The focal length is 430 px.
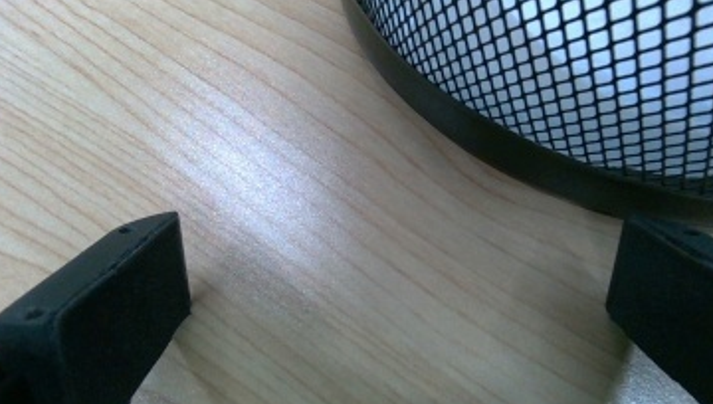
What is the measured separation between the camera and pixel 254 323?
0.313 ft

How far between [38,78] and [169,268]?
0.298 ft

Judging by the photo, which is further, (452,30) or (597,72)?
(452,30)

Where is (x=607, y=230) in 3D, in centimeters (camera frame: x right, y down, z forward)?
(6.2, 0.7, 10.6)

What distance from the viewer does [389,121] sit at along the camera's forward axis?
0.120 metres

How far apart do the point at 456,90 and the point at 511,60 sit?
0.066 feet

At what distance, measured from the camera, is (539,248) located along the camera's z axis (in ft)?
0.340

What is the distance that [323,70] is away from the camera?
128mm

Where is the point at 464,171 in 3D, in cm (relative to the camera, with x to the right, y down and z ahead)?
(2.8, -0.8, 11.3)

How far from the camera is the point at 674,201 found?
87mm

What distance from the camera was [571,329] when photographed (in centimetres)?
9.5

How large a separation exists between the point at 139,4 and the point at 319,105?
7.3 centimetres

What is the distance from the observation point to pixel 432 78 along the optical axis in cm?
11.4

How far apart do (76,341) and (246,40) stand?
0.339 ft

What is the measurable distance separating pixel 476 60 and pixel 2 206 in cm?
12.4

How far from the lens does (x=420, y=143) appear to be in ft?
0.382

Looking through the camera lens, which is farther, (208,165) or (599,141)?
(208,165)

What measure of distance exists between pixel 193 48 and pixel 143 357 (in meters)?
0.096

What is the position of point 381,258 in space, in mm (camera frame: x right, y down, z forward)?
(6, 13, 102)

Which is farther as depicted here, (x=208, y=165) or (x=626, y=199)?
(x=208, y=165)

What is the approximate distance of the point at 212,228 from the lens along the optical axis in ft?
0.345
